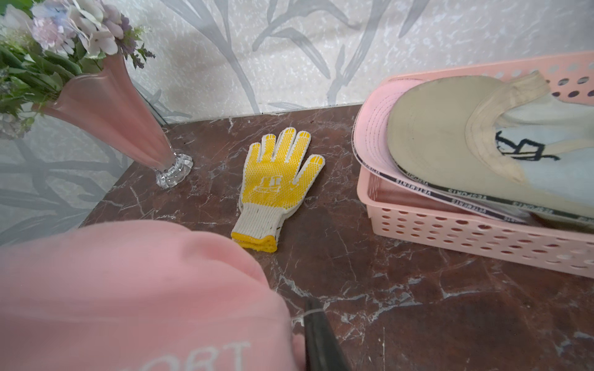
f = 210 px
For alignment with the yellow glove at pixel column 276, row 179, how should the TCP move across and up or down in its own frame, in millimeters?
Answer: 26 millimeters to the left; 60 millimeters down
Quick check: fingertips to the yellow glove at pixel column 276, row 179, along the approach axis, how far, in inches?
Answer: ~10.2 inches
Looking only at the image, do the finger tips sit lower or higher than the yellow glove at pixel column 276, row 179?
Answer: lower
